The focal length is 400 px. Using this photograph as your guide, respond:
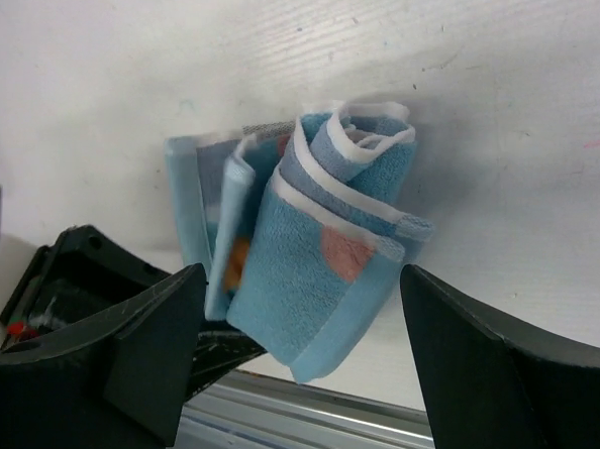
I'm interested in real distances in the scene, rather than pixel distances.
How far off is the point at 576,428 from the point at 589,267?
15.2 centimetres

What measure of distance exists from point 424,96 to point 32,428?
0.600 ft

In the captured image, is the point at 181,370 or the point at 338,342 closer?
the point at 181,370

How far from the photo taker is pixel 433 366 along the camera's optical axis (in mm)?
111

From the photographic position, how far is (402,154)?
0.490ft

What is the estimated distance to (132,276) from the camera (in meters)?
0.21

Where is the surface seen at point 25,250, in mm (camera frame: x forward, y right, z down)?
(201, -139, 13)

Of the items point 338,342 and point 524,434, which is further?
point 338,342

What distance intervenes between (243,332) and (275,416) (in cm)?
19.4

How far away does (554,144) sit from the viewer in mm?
165

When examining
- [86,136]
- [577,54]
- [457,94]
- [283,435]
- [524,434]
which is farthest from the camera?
[283,435]

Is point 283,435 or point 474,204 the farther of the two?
point 283,435

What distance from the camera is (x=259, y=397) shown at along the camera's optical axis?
358mm

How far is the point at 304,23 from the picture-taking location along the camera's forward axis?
200mm

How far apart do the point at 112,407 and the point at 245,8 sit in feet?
0.67

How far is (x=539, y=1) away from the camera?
149 mm

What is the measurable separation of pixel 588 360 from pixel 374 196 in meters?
0.10

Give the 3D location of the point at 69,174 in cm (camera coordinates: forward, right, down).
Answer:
(37.2, -21.6, -4.7)

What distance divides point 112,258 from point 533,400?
0.20 metres

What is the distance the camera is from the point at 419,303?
0.12 meters

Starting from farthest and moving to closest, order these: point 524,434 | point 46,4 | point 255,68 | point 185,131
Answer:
point 46,4 → point 185,131 → point 255,68 → point 524,434

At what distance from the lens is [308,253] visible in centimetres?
16.2

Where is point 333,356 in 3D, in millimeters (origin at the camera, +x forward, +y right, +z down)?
(181, 16, 61)
